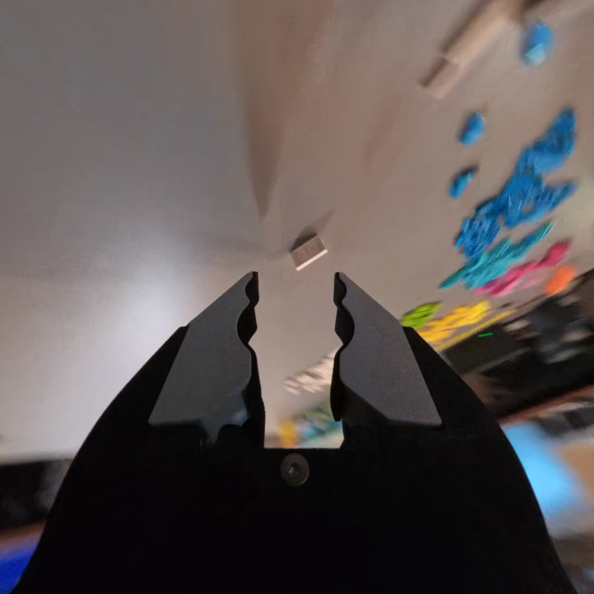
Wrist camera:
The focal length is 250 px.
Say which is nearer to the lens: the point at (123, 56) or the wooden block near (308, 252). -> the point at (123, 56)
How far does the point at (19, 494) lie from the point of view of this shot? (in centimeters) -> 101.5 centimeters
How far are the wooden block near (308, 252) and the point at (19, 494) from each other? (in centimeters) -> 164.7 centimeters
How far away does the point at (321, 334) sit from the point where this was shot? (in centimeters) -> 29.3 centimeters
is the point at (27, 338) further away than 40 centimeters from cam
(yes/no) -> no
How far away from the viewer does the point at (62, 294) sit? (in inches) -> 5.9 inches
